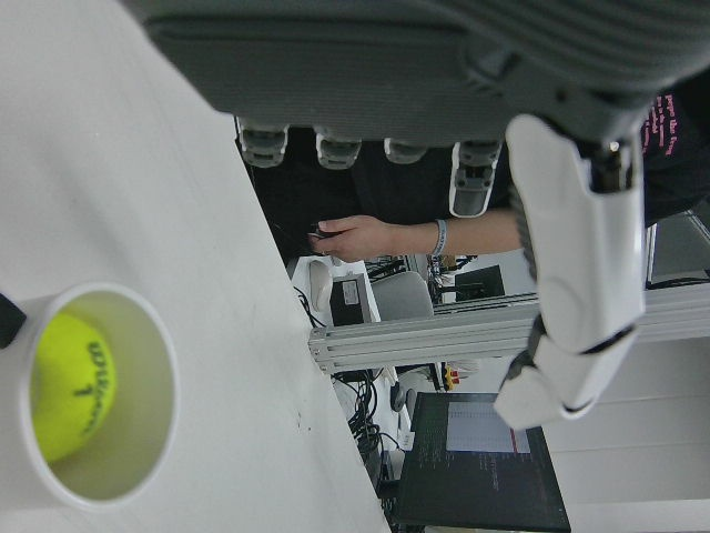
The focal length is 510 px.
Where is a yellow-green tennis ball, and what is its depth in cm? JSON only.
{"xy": [72, 391], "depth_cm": 22.6}
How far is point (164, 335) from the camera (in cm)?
26.4
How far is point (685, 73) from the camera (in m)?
0.065
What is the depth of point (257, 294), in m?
0.581
